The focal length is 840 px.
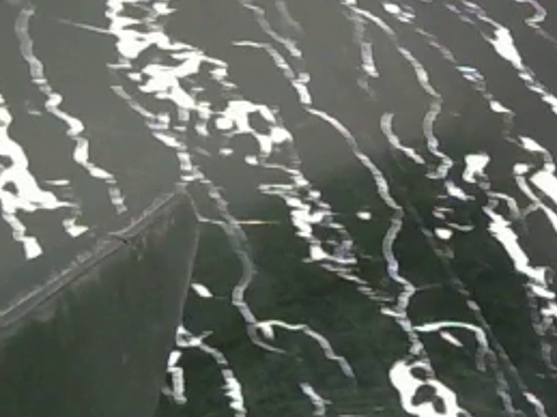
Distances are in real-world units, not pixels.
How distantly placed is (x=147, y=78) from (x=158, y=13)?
0.052 meters

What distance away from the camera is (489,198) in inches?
20.11

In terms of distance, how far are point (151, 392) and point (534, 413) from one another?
0.363 meters

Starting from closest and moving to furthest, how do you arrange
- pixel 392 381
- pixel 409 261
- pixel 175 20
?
pixel 392 381 < pixel 409 261 < pixel 175 20

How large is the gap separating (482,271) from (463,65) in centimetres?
15.0

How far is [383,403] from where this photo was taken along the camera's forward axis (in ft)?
1.493

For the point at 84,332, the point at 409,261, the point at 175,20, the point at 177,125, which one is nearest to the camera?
the point at 84,332

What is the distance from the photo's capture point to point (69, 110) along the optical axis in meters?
0.526

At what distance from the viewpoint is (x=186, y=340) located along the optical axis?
1.534 feet

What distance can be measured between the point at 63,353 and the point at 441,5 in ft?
1.687

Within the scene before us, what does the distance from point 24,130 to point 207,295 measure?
0.148 meters

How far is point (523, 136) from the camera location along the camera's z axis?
0.532 m

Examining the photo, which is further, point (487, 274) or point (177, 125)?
point (177, 125)

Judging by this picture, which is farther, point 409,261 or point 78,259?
point 409,261

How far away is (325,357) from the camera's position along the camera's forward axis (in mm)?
465

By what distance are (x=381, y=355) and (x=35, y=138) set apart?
235 millimetres

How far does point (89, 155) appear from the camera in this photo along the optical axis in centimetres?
51.4

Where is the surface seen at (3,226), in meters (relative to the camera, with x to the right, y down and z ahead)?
(-0.145, 0.008, 0.492)

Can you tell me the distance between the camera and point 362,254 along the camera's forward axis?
0.491 metres

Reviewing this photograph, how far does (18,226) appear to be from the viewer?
0.492 metres

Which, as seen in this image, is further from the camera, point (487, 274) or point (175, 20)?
point (175, 20)

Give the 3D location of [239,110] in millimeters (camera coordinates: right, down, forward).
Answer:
(-23, -61, 531)

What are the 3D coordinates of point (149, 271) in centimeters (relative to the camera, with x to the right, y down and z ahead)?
(-1.9, 0.9, 13.6)
